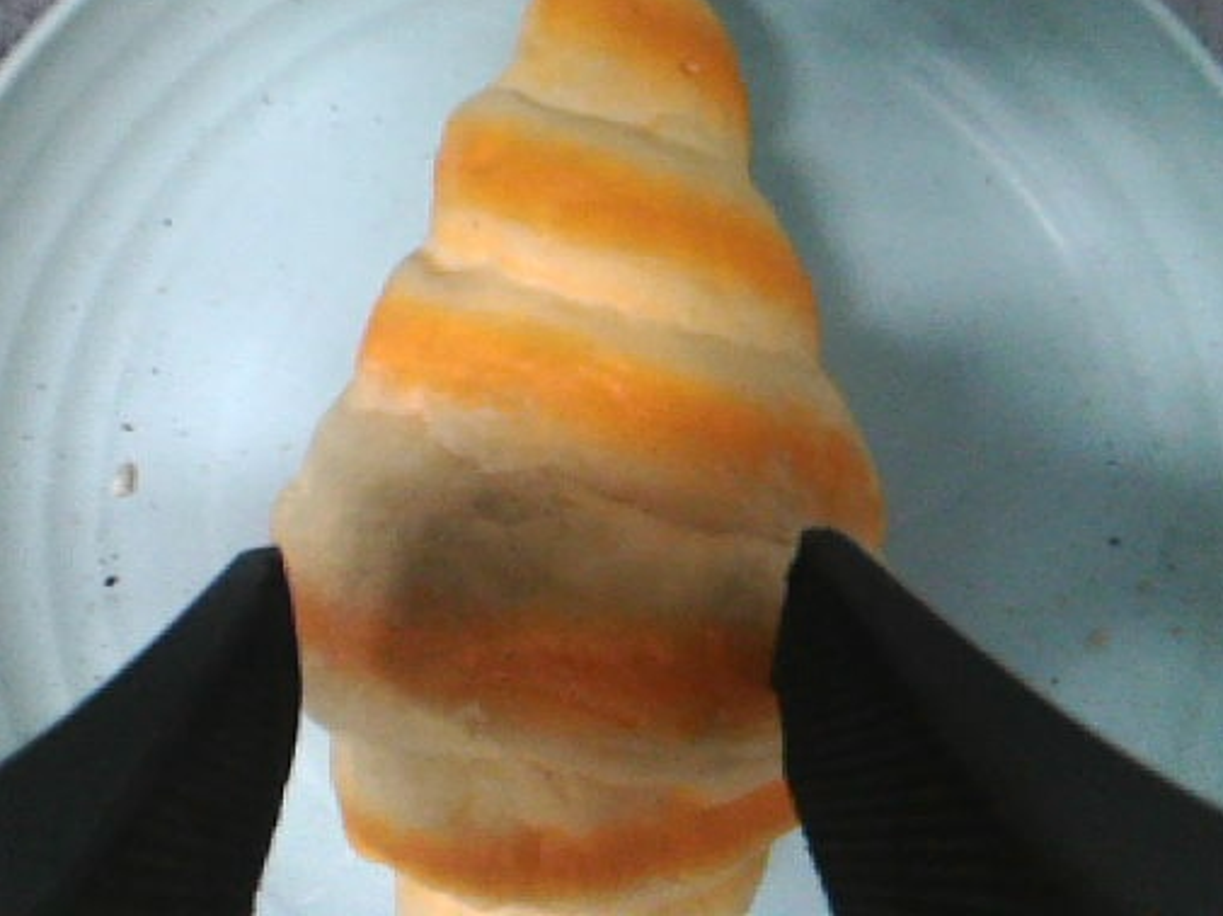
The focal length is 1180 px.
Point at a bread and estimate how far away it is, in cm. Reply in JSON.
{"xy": [589, 456], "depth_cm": 12.7}
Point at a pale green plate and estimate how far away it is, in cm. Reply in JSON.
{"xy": [59, 362], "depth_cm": 17.3}
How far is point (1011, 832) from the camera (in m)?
0.068
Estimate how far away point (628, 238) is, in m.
0.140
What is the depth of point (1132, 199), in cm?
17.2
